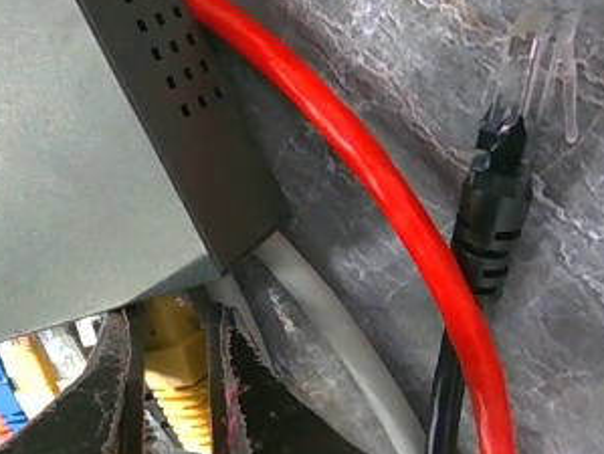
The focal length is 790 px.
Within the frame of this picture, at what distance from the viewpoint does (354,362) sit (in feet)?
0.50

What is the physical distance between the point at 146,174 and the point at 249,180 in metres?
0.02

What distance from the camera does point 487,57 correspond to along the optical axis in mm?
125

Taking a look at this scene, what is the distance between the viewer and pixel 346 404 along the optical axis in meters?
0.16

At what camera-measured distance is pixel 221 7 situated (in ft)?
0.45

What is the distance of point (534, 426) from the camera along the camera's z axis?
0.474 ft

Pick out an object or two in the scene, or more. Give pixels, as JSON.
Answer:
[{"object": "yellowish plug", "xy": [170, 344]}]

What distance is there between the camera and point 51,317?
0.467 ft

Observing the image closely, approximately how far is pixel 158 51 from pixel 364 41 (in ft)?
0.11

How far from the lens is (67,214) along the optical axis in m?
0.13

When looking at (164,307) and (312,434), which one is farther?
(164,307)

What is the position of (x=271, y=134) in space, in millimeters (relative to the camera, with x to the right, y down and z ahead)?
(-6, -17, 148)

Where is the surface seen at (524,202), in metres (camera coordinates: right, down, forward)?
(0.033, -0.004, 0.124)

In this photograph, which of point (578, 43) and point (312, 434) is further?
point (578, 43)

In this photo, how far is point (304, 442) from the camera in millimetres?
85

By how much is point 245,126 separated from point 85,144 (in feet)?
0.10

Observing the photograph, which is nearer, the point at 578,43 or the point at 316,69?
the point at 578,43

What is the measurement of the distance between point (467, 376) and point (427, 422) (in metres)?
0.03
